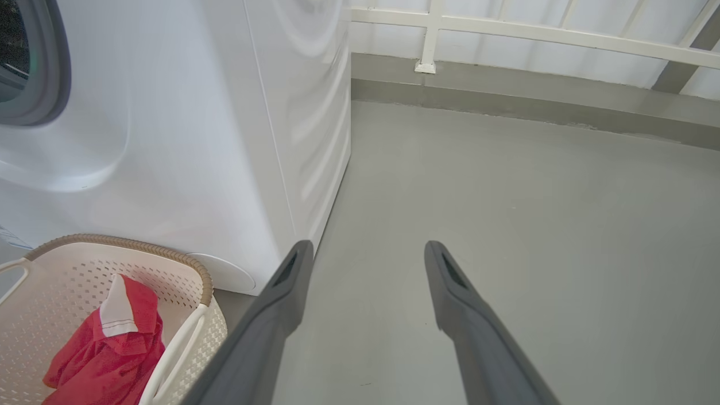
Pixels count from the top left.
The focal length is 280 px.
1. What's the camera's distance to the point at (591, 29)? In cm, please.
83.4 centimeters.
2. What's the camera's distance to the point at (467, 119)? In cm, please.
87.5 centimeters.
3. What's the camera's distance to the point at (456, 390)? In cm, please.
37.5 centimeters.
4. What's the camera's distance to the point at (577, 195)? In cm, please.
65.2 centimeters.
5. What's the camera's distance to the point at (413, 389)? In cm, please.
37.3 centimeters.
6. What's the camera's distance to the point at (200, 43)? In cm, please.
16.4 centimeters.
